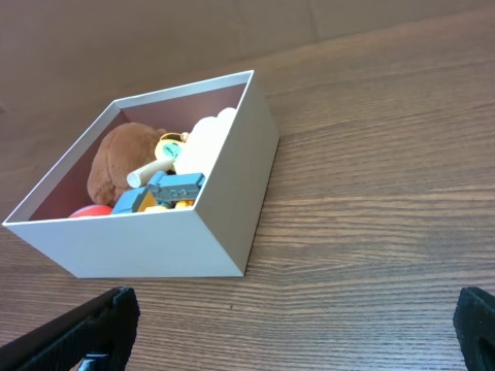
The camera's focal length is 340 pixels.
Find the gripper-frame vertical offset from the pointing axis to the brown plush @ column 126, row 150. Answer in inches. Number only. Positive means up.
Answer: -1.5
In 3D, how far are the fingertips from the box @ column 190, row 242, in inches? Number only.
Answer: 7.0
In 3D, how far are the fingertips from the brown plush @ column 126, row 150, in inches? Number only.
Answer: 12.0
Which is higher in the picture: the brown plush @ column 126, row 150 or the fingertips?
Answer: the brown plush @ column 126, row 150
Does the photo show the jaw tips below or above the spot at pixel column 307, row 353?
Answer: above
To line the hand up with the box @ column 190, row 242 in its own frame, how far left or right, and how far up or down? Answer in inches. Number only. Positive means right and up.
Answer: -3.1, -2.9
